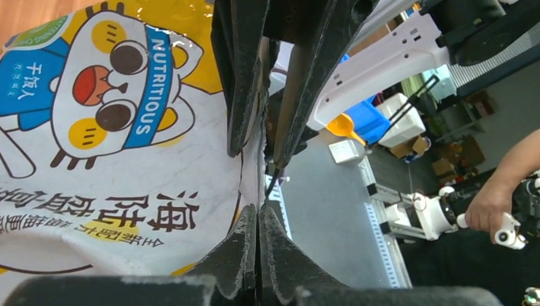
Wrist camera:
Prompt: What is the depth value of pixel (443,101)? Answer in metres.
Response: 4.06

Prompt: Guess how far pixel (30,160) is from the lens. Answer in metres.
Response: 0.20

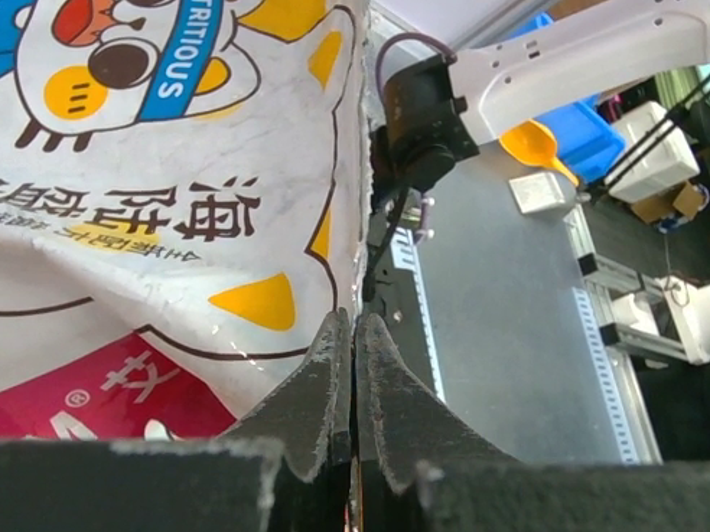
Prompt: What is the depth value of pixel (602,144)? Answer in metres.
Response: 0.93

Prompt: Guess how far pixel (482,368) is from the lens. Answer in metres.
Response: 0.64

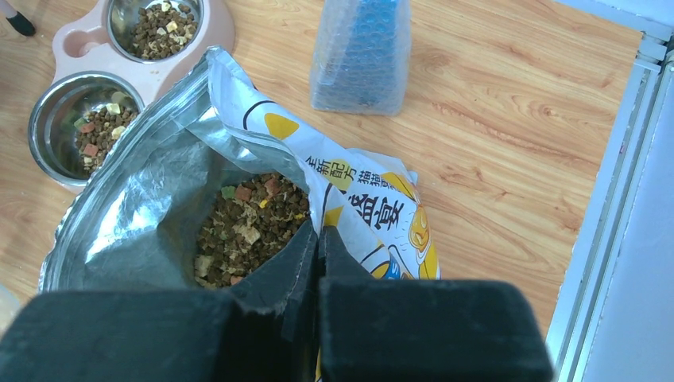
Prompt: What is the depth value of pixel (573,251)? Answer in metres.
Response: 0.42

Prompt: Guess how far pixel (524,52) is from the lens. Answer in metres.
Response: 0.45

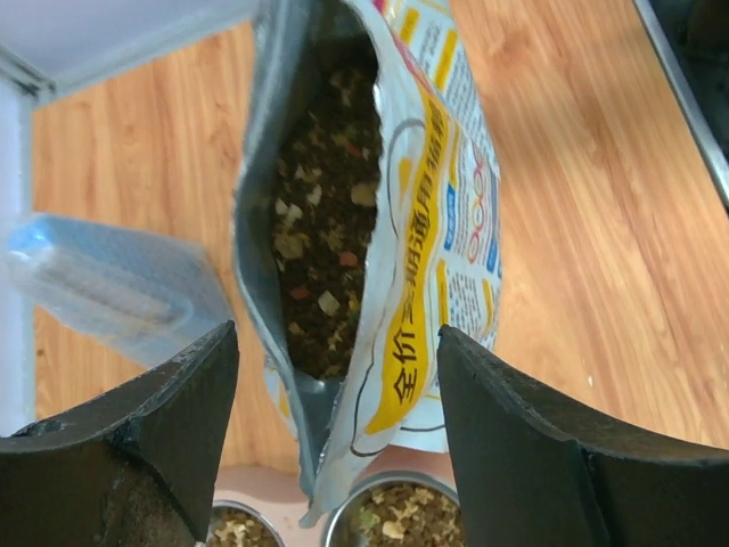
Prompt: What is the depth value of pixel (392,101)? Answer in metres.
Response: 0.18

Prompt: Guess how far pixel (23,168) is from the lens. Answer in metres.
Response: 0.63

